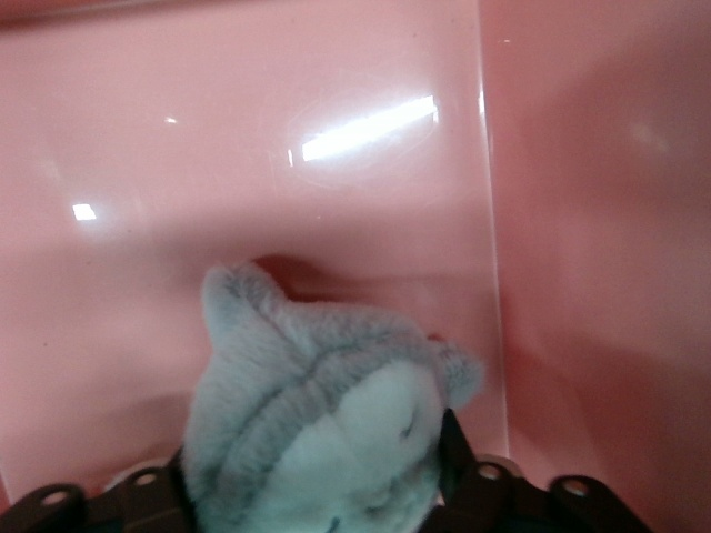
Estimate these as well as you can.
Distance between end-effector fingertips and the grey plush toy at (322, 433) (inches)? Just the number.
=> 2.3
